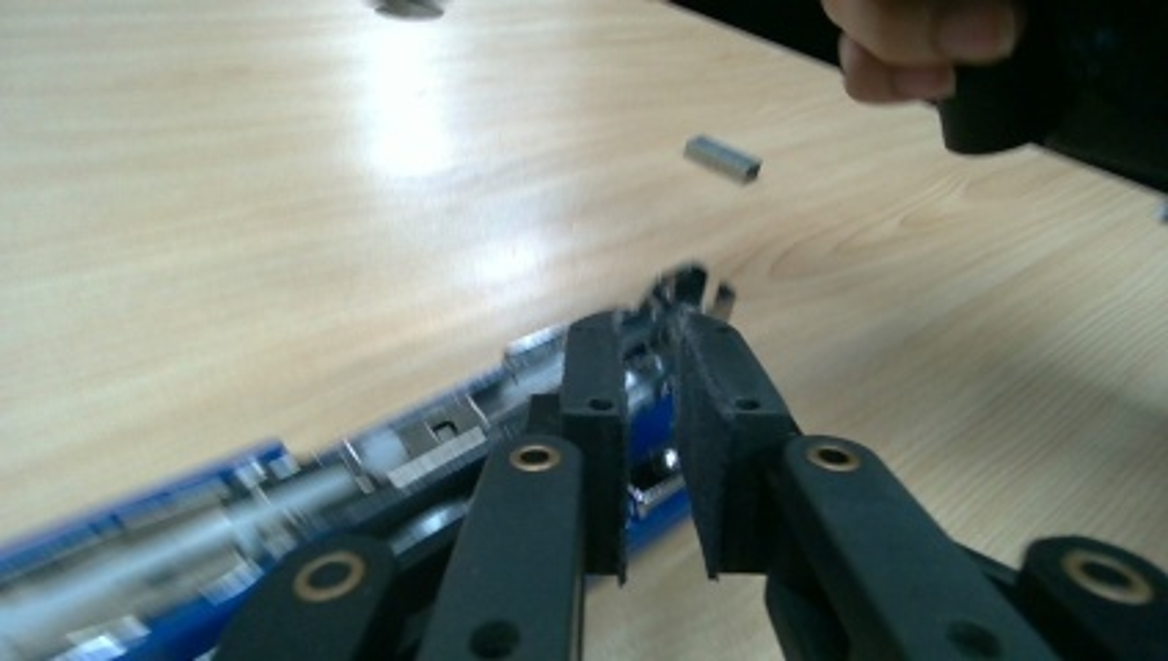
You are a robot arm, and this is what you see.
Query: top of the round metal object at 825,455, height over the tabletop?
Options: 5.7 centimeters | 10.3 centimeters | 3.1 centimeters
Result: 5.7 centimeters
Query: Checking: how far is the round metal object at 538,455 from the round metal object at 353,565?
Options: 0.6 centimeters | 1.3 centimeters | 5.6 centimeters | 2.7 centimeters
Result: 2.7 centimeters
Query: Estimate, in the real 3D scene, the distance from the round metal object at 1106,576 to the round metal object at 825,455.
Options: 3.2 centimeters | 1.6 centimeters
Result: 3.2 centimeters
